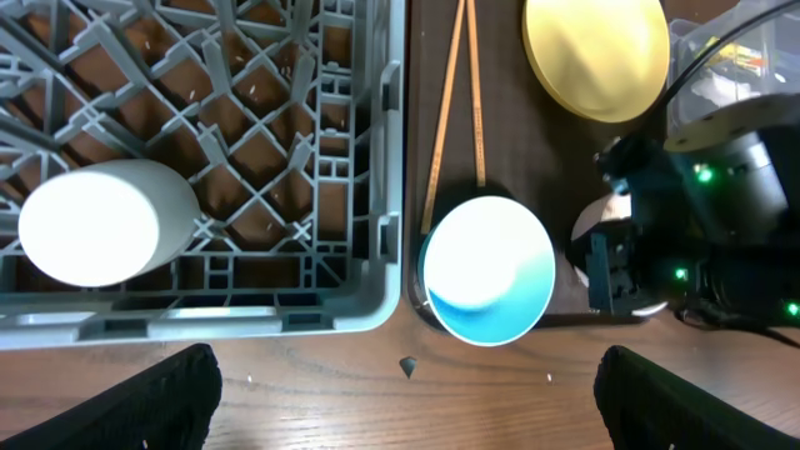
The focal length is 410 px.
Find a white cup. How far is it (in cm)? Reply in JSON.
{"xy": [106, 218], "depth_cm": 19.3}
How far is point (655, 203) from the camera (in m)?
0.274
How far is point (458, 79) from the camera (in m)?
0.373
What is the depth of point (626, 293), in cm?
28.8
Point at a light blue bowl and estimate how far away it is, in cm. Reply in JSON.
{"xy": [488, 256], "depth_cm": 36.7}
